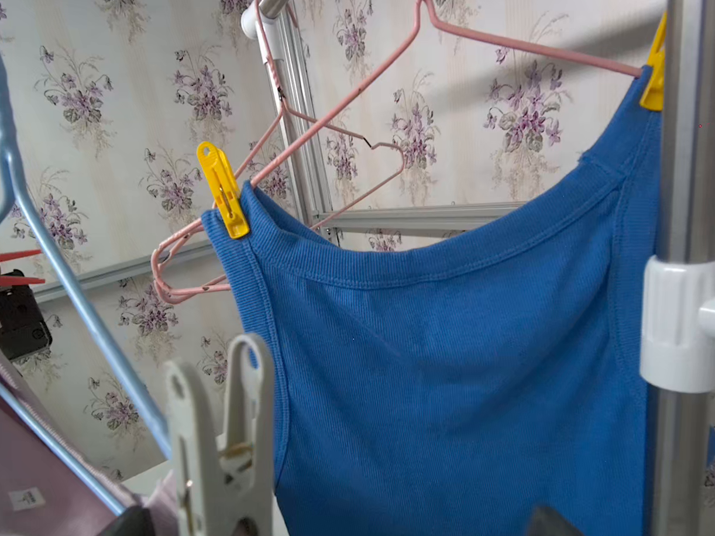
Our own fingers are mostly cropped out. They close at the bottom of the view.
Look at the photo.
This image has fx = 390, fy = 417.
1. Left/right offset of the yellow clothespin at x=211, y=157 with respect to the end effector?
7.7 centimeters left.
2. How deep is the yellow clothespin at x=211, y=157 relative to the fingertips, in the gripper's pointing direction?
18.9 centimeters forward.
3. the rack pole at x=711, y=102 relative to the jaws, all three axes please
To get to the rack pole at x=711, y=102: 13.1 centimeters right, 8.5 centimeters up and 9.2 centimeters forward.
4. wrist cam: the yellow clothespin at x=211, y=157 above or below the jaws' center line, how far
About 5.5 centimeters up.
